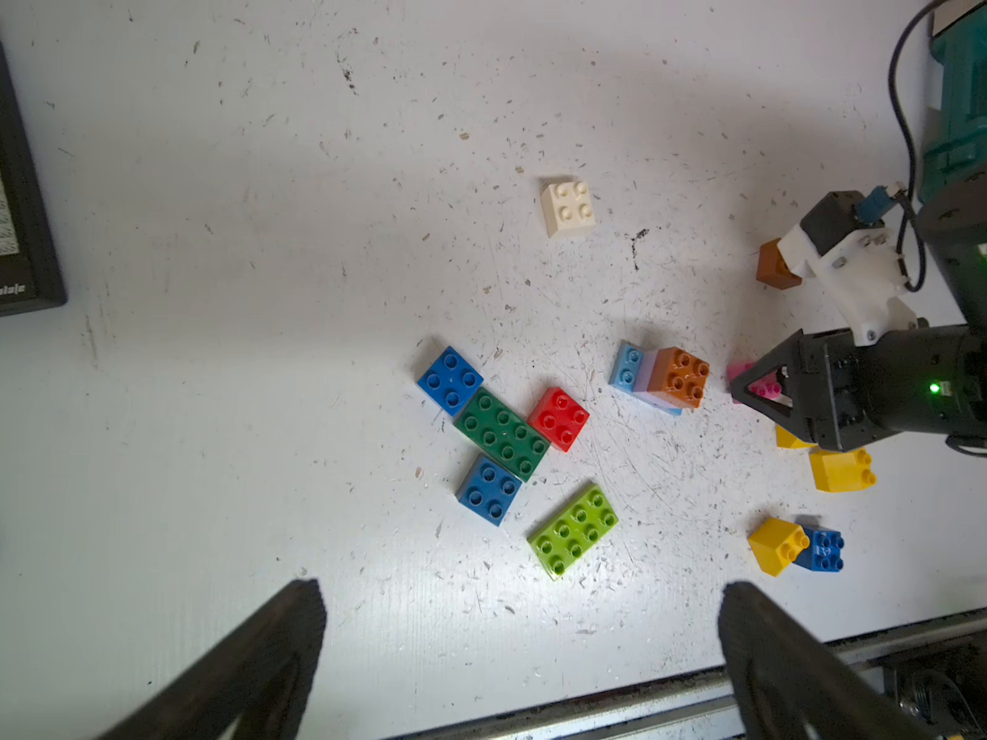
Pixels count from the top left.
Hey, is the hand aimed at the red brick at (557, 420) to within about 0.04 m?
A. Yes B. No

B

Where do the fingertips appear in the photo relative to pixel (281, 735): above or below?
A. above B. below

A

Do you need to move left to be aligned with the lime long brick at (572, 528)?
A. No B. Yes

A

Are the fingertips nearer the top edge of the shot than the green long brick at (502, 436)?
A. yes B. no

B

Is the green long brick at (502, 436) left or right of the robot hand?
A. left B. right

A

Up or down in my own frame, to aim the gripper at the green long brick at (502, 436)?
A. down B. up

A

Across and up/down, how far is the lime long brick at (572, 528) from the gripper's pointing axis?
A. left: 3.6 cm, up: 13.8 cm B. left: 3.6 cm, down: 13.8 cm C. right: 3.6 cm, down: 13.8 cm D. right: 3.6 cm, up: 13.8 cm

C

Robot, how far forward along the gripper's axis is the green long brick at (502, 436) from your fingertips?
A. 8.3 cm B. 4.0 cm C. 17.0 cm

C

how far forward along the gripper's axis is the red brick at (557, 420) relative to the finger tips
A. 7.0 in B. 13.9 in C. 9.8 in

A

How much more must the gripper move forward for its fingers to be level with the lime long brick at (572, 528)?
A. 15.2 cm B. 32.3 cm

A

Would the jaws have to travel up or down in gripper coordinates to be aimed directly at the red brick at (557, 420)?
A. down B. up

A

